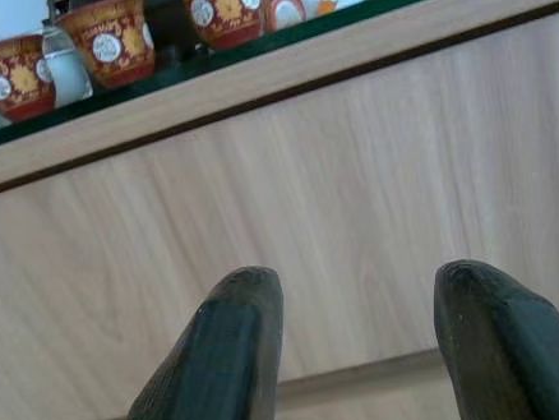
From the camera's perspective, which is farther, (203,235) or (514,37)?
(203,235)

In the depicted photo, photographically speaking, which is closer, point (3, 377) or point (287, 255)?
point (287, 255)

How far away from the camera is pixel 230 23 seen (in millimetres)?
295

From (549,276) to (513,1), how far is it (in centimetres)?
13.9

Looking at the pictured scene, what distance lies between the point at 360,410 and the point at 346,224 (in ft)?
0.413

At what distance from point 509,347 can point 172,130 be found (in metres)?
0.221

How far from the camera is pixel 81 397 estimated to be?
1.074 ft

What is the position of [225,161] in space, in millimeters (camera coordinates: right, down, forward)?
(-26, -23, 257)

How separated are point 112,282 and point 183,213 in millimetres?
60

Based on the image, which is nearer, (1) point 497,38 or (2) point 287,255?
(1) point 497,38

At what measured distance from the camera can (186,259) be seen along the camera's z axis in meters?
0.281

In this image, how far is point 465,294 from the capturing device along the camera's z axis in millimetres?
81

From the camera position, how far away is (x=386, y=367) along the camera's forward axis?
298mm

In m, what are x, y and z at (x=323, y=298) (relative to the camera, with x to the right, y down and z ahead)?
(0.024, 0.048, 0.281)

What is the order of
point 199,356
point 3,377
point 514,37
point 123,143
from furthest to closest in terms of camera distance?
point 3,377 > point 123,143 > point 514,37 > point 199,356

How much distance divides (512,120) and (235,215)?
0.141 m

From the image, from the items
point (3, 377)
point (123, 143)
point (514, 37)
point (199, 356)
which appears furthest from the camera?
point (3, 377)

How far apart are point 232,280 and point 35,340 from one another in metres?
0.273

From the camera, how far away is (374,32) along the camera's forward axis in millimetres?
228

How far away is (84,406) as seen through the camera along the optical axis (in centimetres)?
33.0

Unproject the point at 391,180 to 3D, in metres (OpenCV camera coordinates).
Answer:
(0.055, -0.014, 0.251)

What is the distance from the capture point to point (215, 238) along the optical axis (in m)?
0.274

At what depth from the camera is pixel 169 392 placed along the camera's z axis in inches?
2.44
